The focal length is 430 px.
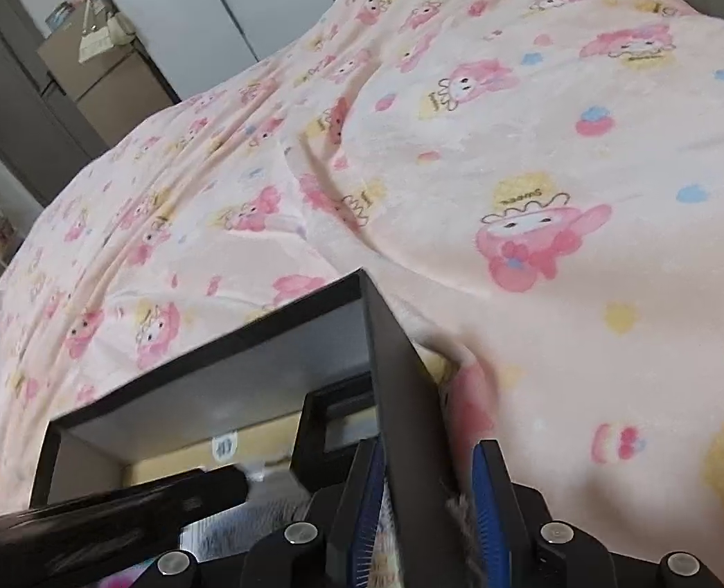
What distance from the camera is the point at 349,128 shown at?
463 mm

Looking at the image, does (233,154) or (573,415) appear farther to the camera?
(233,154)

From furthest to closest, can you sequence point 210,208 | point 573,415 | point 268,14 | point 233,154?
point 268,14
point 233,154
point 210,208
point 573,415

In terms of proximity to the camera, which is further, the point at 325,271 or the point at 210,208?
the point at 210,208

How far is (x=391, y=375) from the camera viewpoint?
0.561 feet

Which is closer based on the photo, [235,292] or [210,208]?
[235,292]

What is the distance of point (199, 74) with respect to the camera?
156.0 cm

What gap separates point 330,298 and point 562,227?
13.2 cm

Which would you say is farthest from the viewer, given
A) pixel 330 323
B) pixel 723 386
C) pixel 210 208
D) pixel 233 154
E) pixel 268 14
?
pixel 268 14

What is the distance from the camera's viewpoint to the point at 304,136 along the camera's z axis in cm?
50.9

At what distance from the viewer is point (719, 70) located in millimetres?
189

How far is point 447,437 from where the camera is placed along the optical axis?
20.5 centimetres

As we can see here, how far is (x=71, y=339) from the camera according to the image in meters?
0.51

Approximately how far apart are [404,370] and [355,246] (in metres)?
0.15

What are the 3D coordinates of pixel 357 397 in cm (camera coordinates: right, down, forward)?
(-0.3, 5.8, 23.8)

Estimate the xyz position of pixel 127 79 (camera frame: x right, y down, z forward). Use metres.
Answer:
(-1.078, -0.972, 1.537)

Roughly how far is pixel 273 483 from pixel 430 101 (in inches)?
13.97

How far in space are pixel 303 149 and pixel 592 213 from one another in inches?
13.91

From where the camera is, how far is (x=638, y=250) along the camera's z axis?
0.17m

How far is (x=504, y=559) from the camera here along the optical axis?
0.06m

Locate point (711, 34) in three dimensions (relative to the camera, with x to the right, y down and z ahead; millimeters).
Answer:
(263, -226, 210)

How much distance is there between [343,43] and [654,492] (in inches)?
31.36

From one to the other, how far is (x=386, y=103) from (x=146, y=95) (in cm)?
170.2
